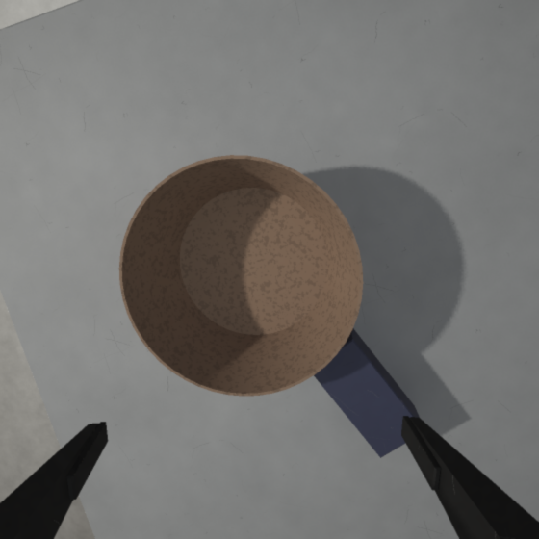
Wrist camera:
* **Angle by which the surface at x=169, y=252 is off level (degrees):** 73°
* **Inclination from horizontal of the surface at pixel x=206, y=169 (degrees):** 76°
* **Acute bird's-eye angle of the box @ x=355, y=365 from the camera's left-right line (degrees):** 51°
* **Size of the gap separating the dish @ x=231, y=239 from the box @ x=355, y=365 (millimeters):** 11mm
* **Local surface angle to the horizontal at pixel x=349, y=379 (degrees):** 0°
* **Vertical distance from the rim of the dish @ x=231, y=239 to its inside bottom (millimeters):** 56mm
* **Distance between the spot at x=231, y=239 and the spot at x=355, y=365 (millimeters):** 118mm
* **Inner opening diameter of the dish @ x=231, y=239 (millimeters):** 137mm
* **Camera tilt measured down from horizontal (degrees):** 76°
